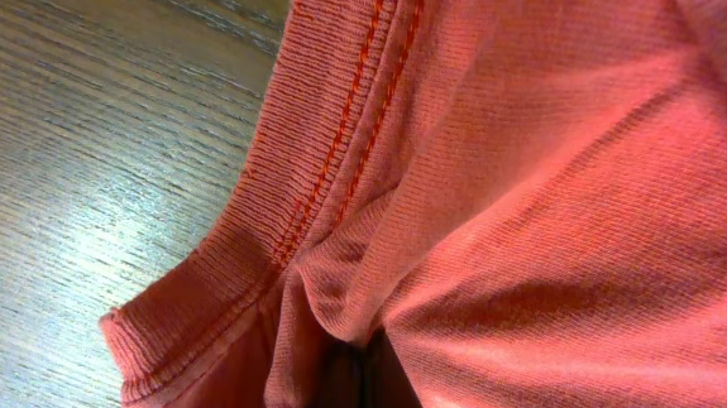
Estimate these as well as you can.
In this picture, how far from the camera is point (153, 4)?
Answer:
Approximately 78 millimeters
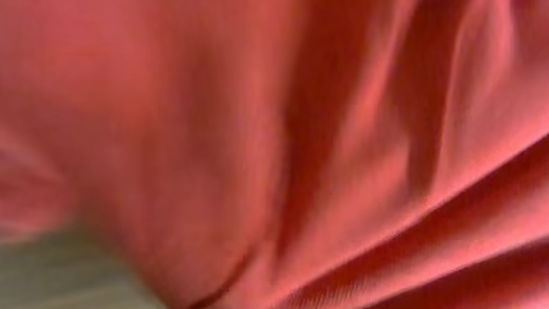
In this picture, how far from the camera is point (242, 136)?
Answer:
Approximately 133 millimeters
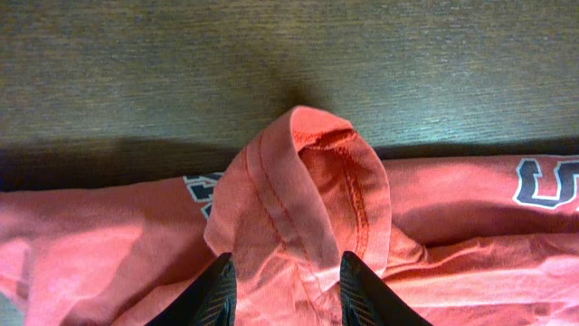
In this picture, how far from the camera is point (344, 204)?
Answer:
Approximately 131 millimeters
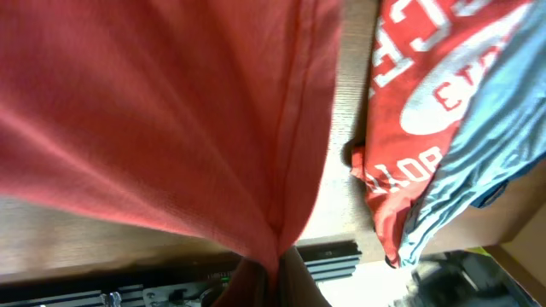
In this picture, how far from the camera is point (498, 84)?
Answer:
Approximately 237 millimeters
